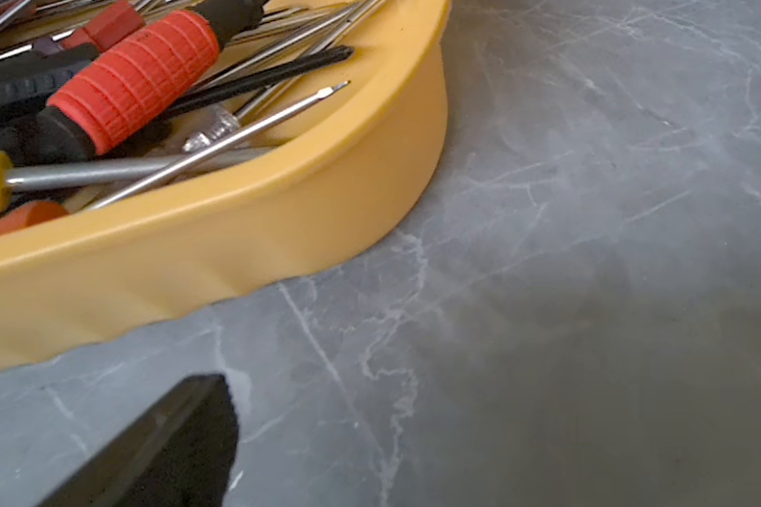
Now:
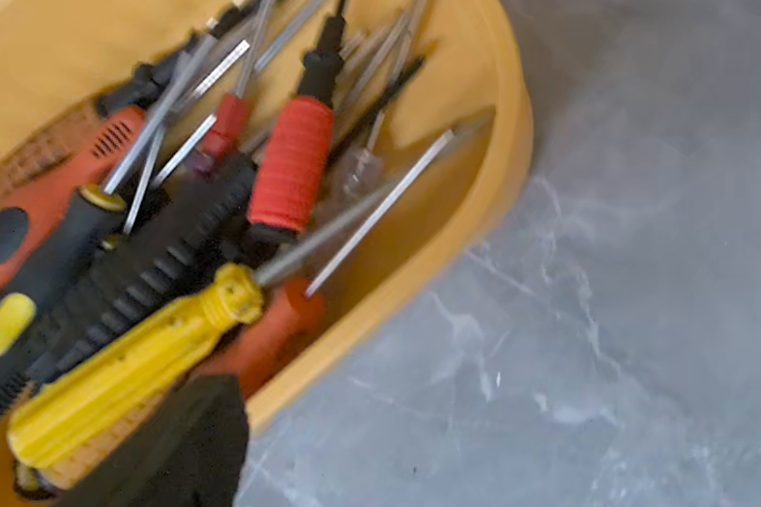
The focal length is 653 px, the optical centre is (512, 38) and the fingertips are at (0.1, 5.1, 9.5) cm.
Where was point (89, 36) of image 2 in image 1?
out of view
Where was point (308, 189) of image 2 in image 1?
[137, 107]
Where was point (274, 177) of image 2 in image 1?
[105, 68]
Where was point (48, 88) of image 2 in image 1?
out of view
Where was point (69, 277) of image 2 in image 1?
out of view
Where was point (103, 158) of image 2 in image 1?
out of view
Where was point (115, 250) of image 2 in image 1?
out of view
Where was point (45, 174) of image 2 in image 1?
out of view
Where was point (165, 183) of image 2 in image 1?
[0, 58]
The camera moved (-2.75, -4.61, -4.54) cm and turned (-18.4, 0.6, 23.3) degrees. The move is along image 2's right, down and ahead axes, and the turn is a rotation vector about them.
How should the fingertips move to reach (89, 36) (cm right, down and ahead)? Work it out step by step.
Same point in image 1: out of view, so can't triangulate
Depth by eye ≈ 25.1 cm
Right of the camera = (x - centre x) · depth / focal length = (89 - 512) · 25.1 / 653 = -16.3 cm
Down from the camera = (y - centre y) · depth / focal length = (36 - 38) · 25.1 / 653 = -0.1 cm
From the fingertips = (right, down, depth) - fingertips = (-16.3, -0.1, 25.1) - (0.1, 5.1, 9.5) = (-16.4, -5.2, 15.6) cm
Would closing now pinch that exact spot? no
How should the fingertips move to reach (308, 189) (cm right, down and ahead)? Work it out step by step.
Same point in image 1: (137, 107)
Lens distortion: small
With the camera's turn undone = (137, 107) rotated by (18.4, -0.6, -23.3) degrees = (151, 45)
Disparity in x = 151 - 308 = -157 px
Pixels from centre = 151 - 512 = -361 px
Depth = (focal length · move right - pixels from centre · move ahead) / disparity = (653 · (-2.75) - (-361) · (-4.54)) / (-157) = (-1795.75 - 1638.94) / (-157) = -3434.69 / (-157) = 21.9 cm
Right of the camera ≈ -6.8 cm
Down from the camera ≈ 4.7 cm
From the fingertips = (right, down, depth) - fingertips = (-6.8, 4.7, 21.9) - (0.1, 5.1, 9.5) = (-6.9, -0.4, 12.4) cm
Would closing now pinch that exact spot? no
